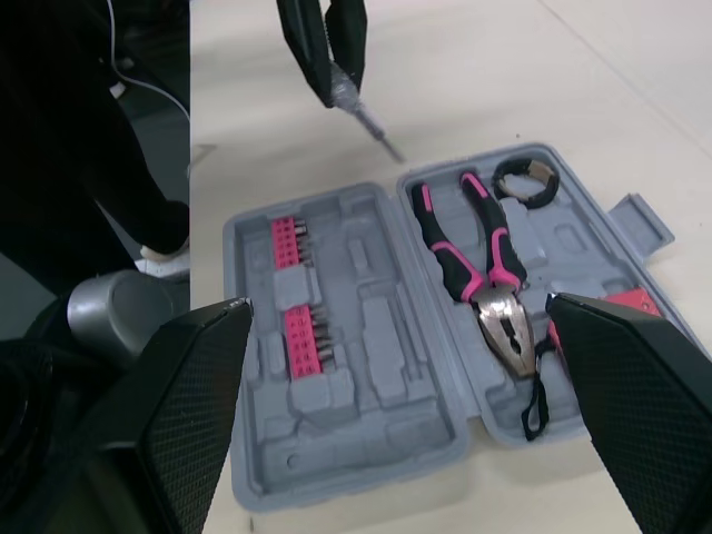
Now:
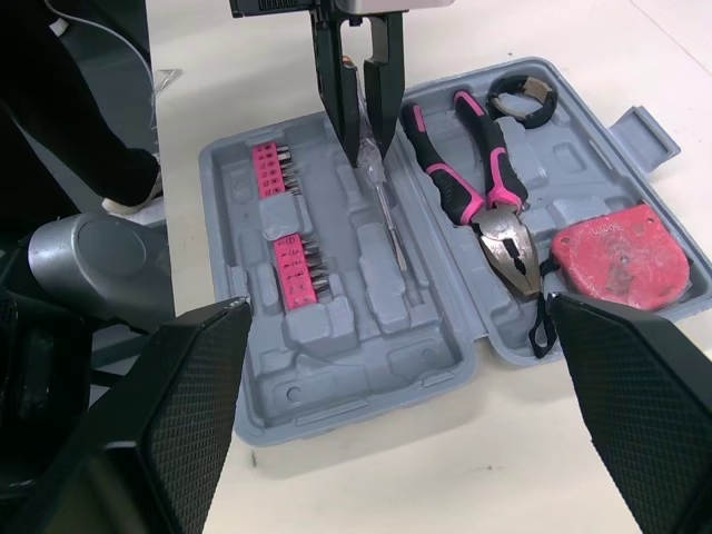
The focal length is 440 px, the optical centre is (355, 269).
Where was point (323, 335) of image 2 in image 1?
[324, 405]
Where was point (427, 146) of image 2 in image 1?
[433, 224]
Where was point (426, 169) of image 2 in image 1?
[431, 247]
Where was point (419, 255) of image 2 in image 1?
[420, 330]
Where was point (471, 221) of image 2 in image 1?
[470, 300]
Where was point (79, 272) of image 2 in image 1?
[110, 326]
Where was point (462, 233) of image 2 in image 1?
[461, 310]
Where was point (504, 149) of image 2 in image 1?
[506, 230]
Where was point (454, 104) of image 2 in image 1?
[461, 184]
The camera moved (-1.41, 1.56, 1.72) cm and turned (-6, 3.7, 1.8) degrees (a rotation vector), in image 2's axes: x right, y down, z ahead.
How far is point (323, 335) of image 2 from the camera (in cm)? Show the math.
Same point in image 1: (324, 405)
Lens distortion: small
With the camera's turn undone = (324, 405) rotated by (6, -3.7, -1.8) degrees = (300, 358)
Disparity in x = 300 - 323 = -23 px
Pixels from centre = 300 - 355 = -55 px
Depth = (focal length * move right - pixels from centre * move ahead) / disparity = (440 * (-1.41) - (-55) * 1.72) / (-23) = (-620.4 - (-94.6)) / (-23) = -525.8 / (-23) = 22.9 cm
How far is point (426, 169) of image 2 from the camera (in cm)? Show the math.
Same point in image 1: (431, 247)
Lens distortion: small
With the camera's turn undone = (431, 247) rotated by (6, -3.7, -1.8) degrees = (401, 199)
Disparity in y = 199 - 169 = 30 px
Pixels from centre = 199 - 269 = -70 px
Depth = (focal length * move down - pixels from centre * move ahead) / disparity = (440 * 1.56 - (-70) * 1.72) / 30 = (686.4 - (-120.4)) / 30 = 806.8 / 30 = 26.9 cm
